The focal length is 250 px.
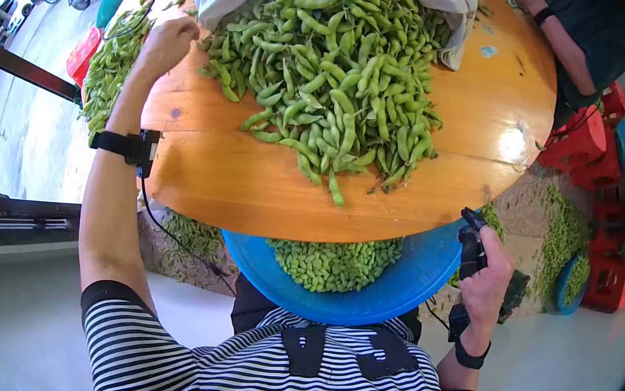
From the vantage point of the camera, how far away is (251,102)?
1.064ft

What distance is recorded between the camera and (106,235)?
0.661 feet

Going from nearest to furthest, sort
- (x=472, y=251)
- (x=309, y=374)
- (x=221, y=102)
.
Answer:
1. (x=309, y=374)
2. (x=472, y=251)
3. (x=221, y=102)

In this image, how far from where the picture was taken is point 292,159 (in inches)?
12.48

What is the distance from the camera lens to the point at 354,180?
0.313 metres

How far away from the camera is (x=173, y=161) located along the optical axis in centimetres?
32.7

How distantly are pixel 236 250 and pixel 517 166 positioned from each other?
48.6cm

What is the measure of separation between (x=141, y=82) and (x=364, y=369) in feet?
1.415

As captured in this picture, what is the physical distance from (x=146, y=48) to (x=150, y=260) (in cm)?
119.7

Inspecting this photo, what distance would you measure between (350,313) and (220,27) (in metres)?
0.487

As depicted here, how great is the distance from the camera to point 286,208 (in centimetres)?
31.3

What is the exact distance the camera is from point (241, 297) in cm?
53.7

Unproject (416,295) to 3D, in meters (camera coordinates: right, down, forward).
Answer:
(0.162, 0.153, 0.338)

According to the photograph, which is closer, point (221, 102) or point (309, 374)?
point (309, 374)

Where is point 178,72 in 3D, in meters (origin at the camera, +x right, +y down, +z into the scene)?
(-0.225, -0.211, 0.342)

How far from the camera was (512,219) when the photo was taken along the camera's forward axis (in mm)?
1094

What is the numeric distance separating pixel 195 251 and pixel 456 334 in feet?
3.622

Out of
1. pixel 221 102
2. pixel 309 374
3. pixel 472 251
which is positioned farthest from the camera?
pixel 221 102

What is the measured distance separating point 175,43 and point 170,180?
196 millimetres

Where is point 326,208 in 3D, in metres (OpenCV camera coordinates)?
(0.017, 0.016, 0.312)

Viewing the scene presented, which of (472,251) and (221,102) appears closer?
(472,251)

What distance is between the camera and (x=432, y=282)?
1.106ft

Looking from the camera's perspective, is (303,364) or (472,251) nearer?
(303,364)
